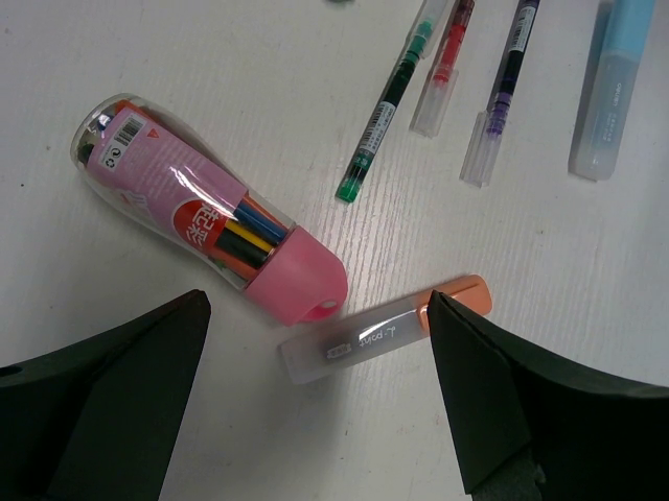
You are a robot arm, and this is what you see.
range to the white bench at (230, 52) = 0.218 m
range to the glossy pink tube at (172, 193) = 0.170 m
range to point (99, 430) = 0.083 m
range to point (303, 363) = 0.211 m
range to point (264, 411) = 0.214 m
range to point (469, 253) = 0.238 m
